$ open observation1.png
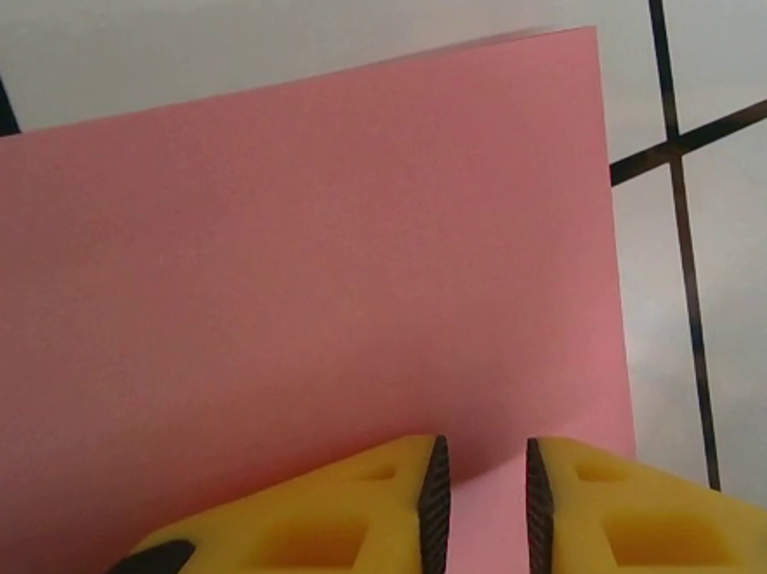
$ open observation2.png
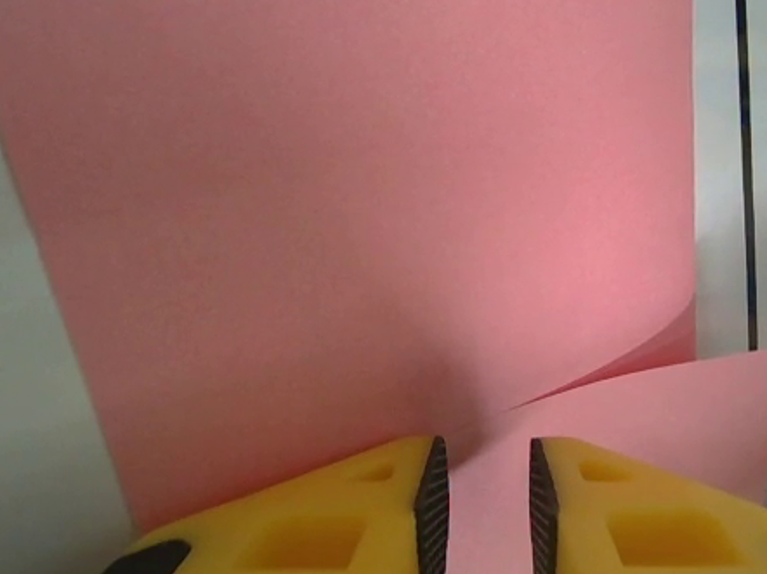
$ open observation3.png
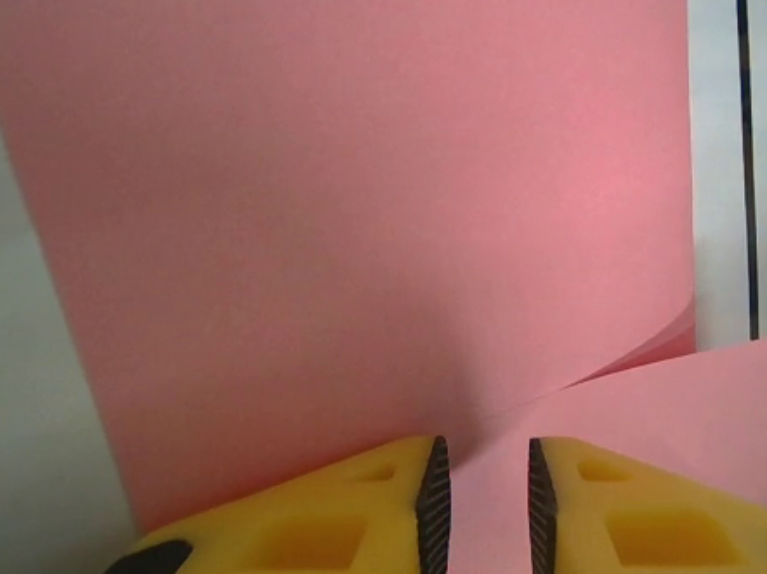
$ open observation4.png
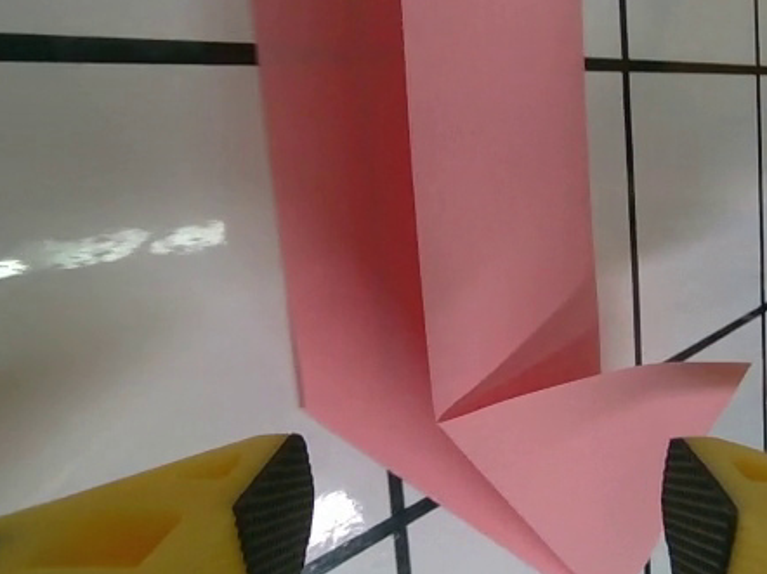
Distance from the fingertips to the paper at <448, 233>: 6.7cm.
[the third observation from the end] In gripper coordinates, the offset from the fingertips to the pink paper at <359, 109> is 1.5cm to the left, 4.8cm up and 0.8cm forward.
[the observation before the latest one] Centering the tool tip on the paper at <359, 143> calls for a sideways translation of 1.5cm to the left.
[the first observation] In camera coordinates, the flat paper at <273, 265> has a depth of 7.8cm.
